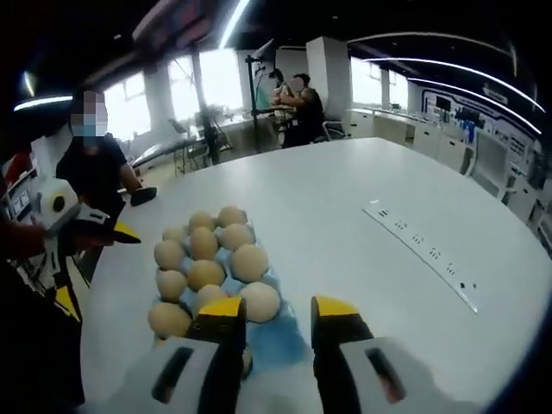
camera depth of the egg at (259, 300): 5.7 inches
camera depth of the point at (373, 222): 11.3 inches
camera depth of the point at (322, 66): 114.9 inches
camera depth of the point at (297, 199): 14.5 inches
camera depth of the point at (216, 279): 6.5 inches
